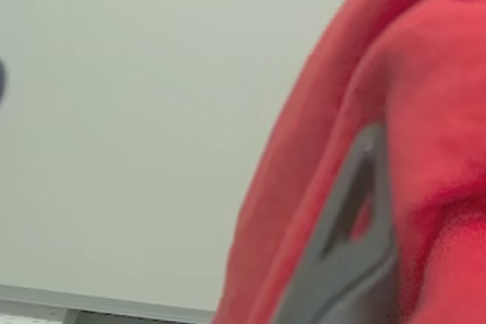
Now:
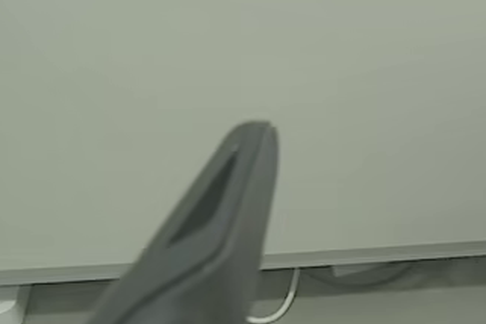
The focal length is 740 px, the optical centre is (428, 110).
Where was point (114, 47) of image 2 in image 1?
[195, 82]
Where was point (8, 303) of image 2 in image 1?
out of view
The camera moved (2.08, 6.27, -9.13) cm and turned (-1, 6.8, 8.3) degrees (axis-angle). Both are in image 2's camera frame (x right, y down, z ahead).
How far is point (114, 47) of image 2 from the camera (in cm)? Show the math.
Match in image 1: (195, 82)
Lens distortion: small
With the camera's turn undone = (195, 82) rotated by (1, -6.8, -8.3) degrees = (92, 110)
Disparity in y = 110 - 47 = 63 px
Pixels from centre = 110 - 110 = 0 px
Depth = (focal length * move down - pixels from centre * move ahead) / disparity = (740 * 6.27 - 0 * (-9.13)) / 63 = (4639.8 - 0) / 63 = 4639.8 / 63 = 73.6 cm
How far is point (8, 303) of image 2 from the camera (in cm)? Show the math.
Match in image 1: out of view, so can't triangulate
Estimated depth ~ 87.4 cm
